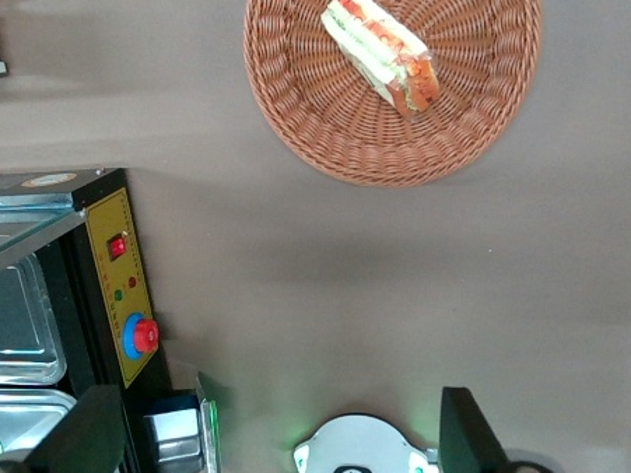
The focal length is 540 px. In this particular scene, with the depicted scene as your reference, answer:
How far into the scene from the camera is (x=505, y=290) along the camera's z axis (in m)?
0.661

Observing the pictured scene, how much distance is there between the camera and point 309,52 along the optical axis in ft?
1.930

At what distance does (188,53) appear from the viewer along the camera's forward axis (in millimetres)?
622

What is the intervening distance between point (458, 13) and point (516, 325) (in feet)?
1.240

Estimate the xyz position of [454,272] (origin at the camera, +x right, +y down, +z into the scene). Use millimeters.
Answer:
(170, 43, 663)

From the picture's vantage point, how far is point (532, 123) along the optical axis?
1.925ft

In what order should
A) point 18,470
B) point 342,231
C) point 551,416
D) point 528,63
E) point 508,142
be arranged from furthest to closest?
point 551,416 → point 342,231 → point 508,142 → point 528,63 → point 18,470

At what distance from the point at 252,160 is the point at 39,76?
11.06 inches

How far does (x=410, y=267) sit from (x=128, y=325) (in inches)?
13.94

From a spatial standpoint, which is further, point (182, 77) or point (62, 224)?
point (182, 77)

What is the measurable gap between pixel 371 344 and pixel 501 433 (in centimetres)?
21.7

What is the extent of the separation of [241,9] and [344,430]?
538mm

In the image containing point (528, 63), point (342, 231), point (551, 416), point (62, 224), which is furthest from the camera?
point (551, 416)

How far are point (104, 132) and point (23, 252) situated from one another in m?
0.236

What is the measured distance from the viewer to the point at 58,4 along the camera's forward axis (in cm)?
62.6

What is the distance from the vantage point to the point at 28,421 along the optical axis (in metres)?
0.695

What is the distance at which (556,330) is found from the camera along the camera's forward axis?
668mm

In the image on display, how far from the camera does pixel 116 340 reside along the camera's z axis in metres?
0.649

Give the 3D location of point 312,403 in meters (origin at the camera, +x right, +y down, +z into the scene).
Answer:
(-0.004, 0.234, 0.767)

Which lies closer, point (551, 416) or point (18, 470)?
point (18, 470)

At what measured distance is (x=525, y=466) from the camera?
0.107 m

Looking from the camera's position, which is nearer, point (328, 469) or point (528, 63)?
point (528, 63)

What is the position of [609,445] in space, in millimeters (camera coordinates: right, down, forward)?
(389, 276, 713)
